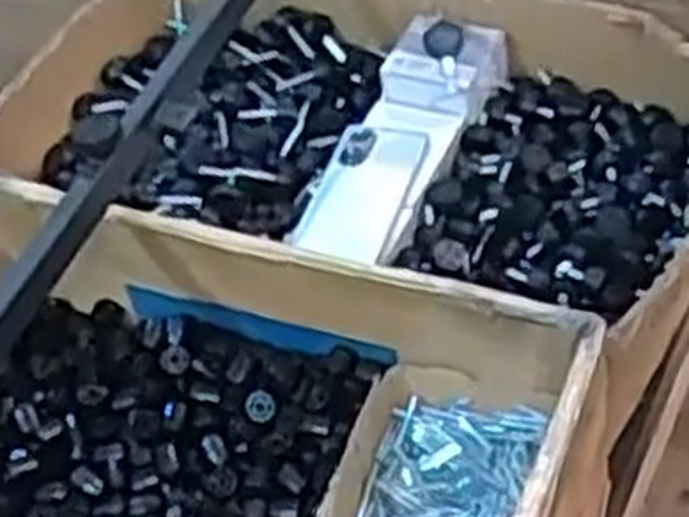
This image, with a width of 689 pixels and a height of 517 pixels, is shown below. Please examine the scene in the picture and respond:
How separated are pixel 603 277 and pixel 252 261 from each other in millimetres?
267

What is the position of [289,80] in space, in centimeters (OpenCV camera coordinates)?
(-4.9, -16.1, 123.6)

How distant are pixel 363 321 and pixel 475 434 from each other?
4.35 inches

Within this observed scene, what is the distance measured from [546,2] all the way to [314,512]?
0.487m

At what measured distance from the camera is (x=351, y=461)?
2.919 feet

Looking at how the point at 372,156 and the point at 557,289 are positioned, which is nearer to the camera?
the point at 557,289

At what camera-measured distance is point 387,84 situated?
114.2cm

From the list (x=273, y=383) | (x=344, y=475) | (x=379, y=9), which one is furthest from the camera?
(x=379, y=9)

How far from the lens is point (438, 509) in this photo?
0.908 metres

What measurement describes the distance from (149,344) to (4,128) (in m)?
0.273

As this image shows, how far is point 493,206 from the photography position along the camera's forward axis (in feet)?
3.547

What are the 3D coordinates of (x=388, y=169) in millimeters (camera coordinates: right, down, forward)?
(36, -72, 1087)

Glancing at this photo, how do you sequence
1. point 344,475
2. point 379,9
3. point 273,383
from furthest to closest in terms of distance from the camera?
point 379,9 > point 273,383 > point 344,475

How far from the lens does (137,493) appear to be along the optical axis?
962 mm

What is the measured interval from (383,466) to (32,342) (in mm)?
312

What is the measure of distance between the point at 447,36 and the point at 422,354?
0.329 m

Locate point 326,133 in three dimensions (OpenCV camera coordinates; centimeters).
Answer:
(-1.5, -11.0, 119.7)

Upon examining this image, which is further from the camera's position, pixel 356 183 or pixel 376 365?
pixel 356 183

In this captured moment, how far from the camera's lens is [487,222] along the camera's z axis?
1.066 m

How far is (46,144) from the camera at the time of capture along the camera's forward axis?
121.5cm

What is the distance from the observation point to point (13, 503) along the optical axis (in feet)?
3.129

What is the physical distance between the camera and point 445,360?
36.51 inches

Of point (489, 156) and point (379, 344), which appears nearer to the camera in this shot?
point (379, 344)
